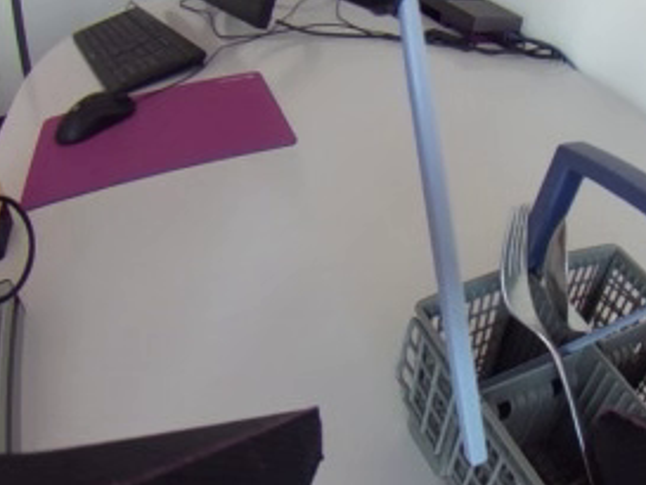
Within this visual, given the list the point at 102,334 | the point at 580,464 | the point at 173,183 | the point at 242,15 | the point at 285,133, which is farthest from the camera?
the point at 242,15

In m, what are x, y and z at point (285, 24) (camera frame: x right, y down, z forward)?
(-0.092, -0.424, 1.001)

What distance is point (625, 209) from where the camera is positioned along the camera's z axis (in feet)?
1.781

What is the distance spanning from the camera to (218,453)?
0.071 metres

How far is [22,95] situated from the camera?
84.3cm

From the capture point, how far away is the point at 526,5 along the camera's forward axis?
39.18 inches

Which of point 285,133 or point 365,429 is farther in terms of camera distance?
point 285,133

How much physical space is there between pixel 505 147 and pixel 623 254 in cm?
36.3

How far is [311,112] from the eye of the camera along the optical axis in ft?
2.338

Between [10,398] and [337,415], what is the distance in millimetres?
260

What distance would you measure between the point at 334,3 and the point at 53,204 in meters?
0.833

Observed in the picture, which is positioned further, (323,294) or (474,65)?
(474,65)

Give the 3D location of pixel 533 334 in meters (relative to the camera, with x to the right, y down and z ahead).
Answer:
(0.111, 0.049, 0.267)

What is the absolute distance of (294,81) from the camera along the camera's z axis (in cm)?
79.4

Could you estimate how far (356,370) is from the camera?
0.389 metres

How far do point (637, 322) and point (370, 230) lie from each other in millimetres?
286

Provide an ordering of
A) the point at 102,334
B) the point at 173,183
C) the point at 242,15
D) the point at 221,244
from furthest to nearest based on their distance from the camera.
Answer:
1. the point at 242,15
2. the point at 173,183
3. the point at 221,244
4. the point at 102,334

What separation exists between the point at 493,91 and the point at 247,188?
0.432m

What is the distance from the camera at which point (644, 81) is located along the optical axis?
743 mm

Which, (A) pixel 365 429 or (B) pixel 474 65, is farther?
(B) pixel 474 65

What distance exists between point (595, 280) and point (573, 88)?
2.024ft

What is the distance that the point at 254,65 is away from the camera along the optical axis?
0.853 meters

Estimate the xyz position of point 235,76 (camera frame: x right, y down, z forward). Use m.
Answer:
(-0.146, -0.256, 0.813)
